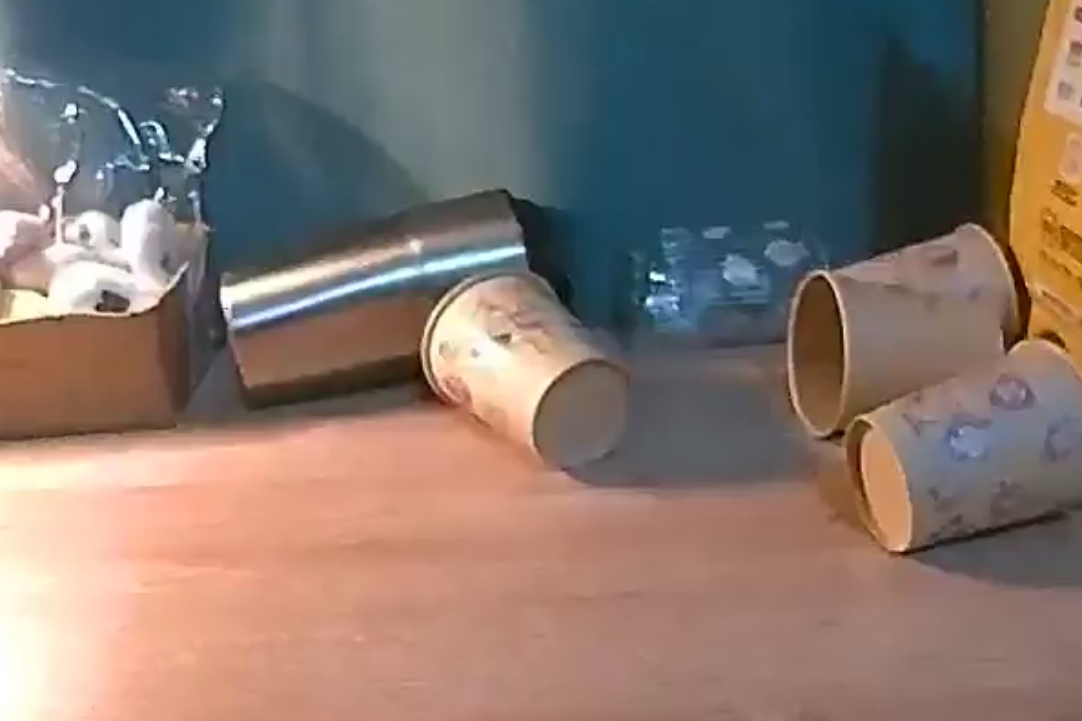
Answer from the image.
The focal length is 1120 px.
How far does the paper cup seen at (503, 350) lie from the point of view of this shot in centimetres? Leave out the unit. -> 46.8
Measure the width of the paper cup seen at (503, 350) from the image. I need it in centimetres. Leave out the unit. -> 5.9
